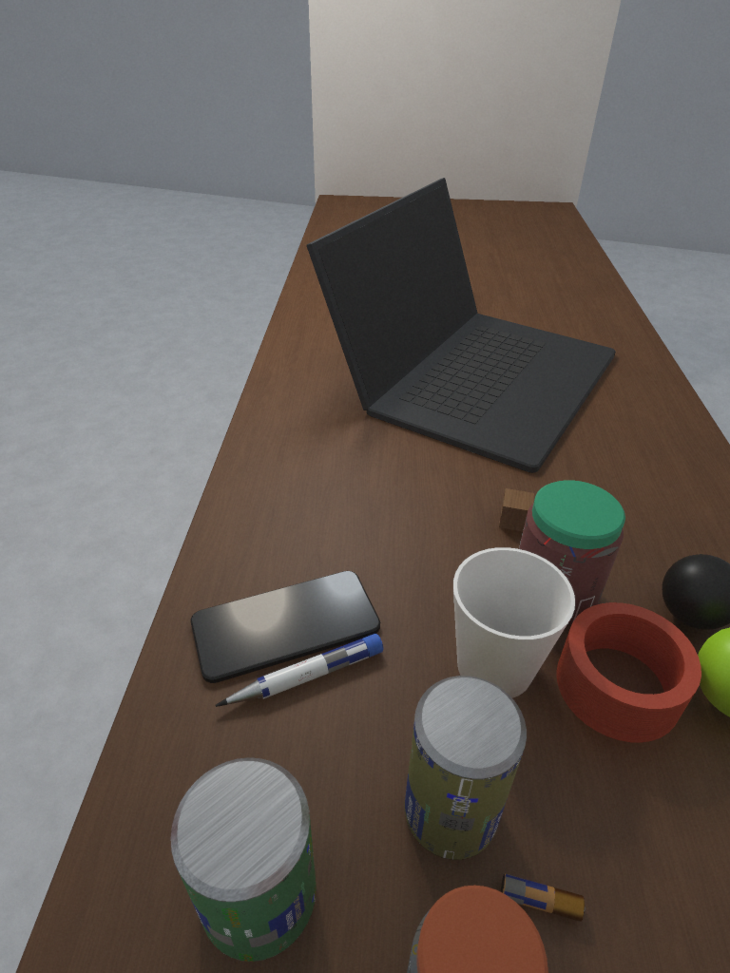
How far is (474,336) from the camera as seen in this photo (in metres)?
0.997

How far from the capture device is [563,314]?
1.093 m

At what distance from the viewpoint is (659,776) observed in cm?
47.7

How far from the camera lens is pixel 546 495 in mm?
550

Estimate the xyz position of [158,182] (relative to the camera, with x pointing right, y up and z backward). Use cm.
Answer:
(-131.6, 193.3, -406.8)

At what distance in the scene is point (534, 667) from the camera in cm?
49.2

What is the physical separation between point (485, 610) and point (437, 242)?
24.62 inches

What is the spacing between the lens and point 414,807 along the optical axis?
16.36 inches

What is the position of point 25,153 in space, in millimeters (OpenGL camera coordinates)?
(-2252, 2208, -4236)

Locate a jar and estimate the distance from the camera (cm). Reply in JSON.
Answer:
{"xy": [576, 536], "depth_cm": 51.3}

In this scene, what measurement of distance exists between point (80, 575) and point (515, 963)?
1.466 metres

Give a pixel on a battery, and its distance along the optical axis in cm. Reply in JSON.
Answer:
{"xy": [544, 897], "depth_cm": 40.2}

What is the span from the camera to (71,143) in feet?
13.418

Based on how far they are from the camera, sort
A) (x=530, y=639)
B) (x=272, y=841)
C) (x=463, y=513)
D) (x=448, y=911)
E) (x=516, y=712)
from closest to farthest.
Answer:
(x=448, y=911), (x=272, y=841), (x=516, y=712), (x=530, y=639), (x=463, y=513)

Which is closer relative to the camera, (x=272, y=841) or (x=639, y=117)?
(x=272, y=841)

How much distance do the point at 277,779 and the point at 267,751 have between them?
135 millimetres

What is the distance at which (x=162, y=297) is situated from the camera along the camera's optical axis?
2801mm

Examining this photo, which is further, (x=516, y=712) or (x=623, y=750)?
(x=623, y=750)

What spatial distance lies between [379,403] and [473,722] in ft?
1.754
